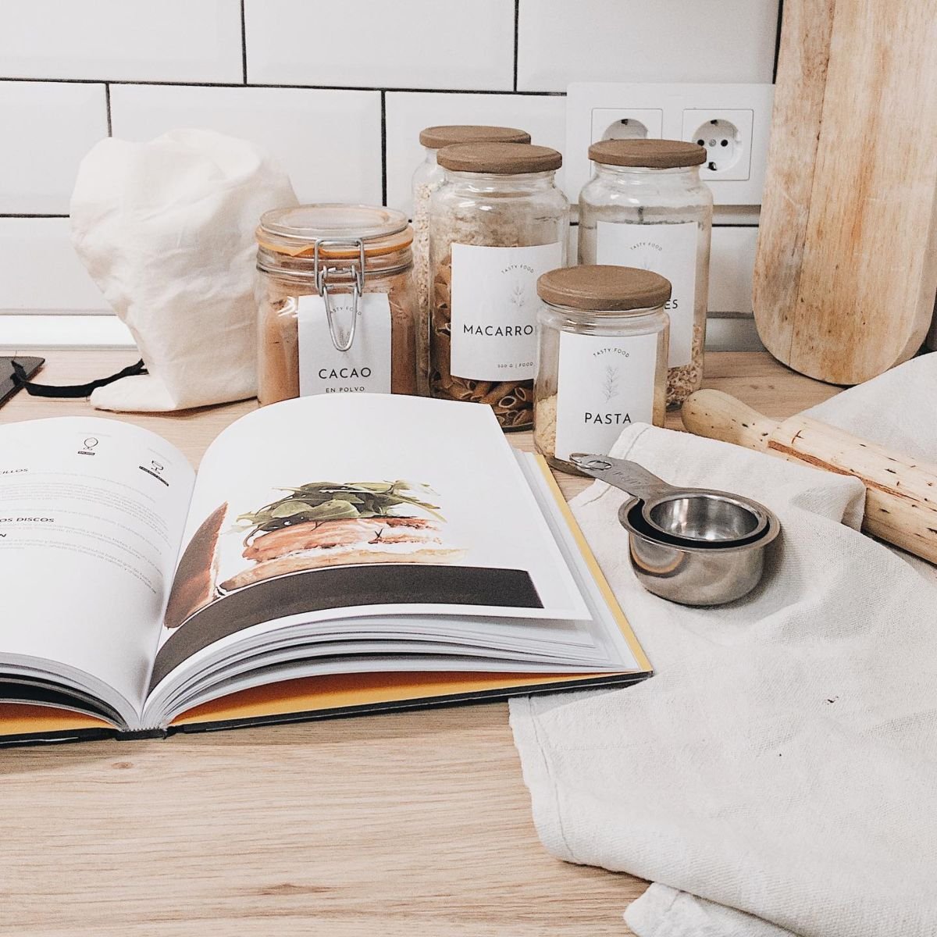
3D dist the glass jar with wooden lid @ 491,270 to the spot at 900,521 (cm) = 33.6
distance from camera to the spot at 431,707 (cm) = 83.3
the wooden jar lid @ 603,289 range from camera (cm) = 102.3
